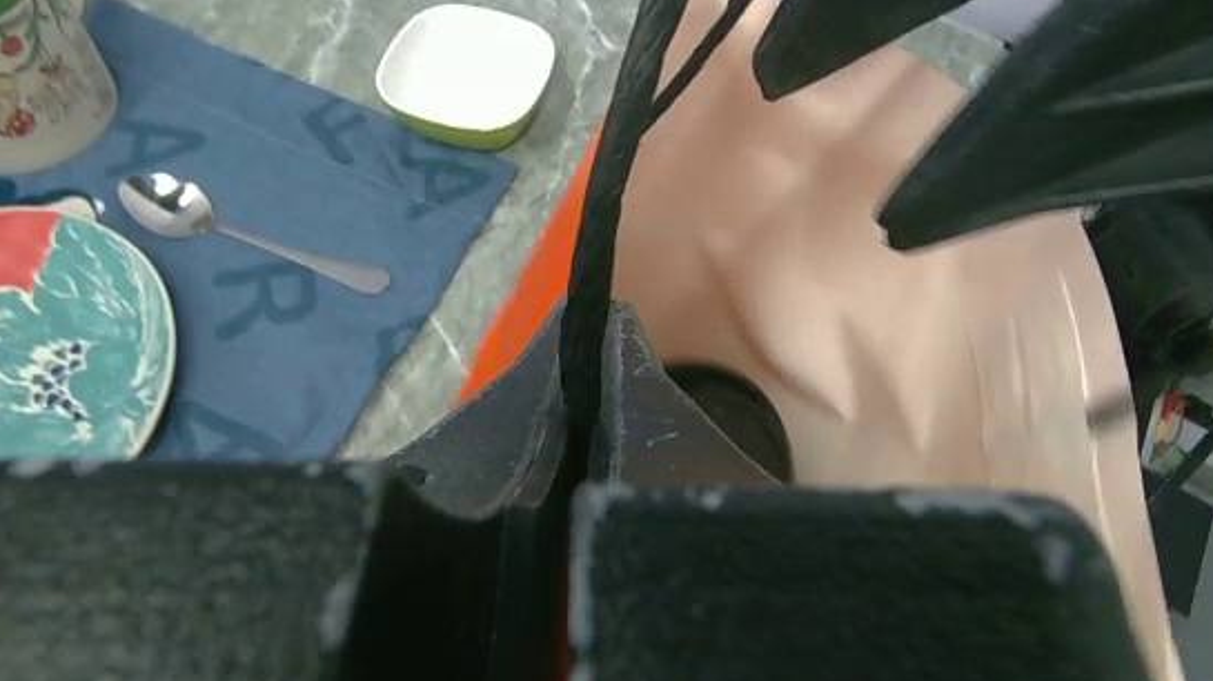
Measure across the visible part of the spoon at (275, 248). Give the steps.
Real span ≈ 16.8 cm
Endpoints: (118, 186), (381, 291)
Apparent span = √((381 − 118)² + (291 − 186)²) = 283 px
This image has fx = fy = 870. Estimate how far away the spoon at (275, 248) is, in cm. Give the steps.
Distance from the camera = focal length × real span / apparent span = 870 × 16.8 / 283 = 51.6 cm
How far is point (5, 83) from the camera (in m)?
0.480
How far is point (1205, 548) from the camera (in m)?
0.450
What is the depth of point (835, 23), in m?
0.199
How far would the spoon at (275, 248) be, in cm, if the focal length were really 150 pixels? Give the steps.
Distance from the camera = focal length × real span / apparent span = 150 × 16.8 / 283 = 8.9 cm
